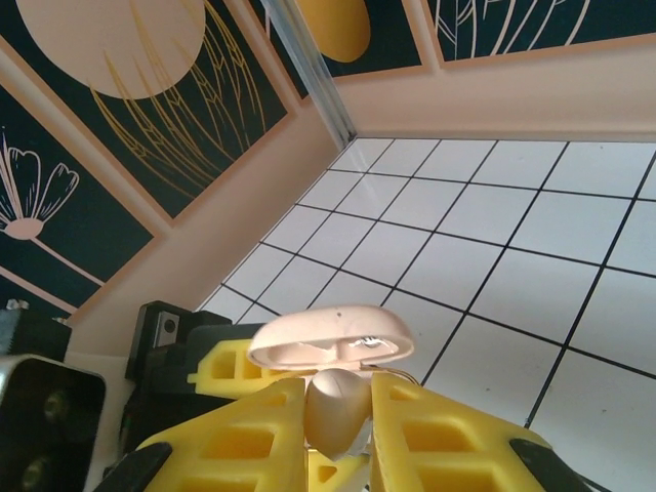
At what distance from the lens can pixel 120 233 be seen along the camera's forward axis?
638mm

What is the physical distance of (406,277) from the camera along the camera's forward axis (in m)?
0.513

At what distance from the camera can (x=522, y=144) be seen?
586 mm

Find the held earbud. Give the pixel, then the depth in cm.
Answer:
[336,419], 8.1 cm

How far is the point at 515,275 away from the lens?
442 millimetres

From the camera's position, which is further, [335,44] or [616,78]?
[335,44]

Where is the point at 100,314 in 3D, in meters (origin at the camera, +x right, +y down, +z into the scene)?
(-0.360, 0.102, 0.639)

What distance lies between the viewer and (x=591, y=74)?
0.510 m

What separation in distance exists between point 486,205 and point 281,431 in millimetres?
523

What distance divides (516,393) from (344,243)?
1.060 feet

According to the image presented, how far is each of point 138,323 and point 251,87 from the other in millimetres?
655

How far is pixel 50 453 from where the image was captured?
11.3cm

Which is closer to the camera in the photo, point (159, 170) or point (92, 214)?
point (92, 214)

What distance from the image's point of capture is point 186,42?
64.8 centimetres

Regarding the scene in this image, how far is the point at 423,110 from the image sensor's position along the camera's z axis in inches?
28.69

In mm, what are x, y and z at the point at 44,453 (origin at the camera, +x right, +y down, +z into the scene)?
(-79, 56, 111)

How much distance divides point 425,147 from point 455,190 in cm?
14.5

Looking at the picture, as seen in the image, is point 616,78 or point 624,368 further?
point 616,78
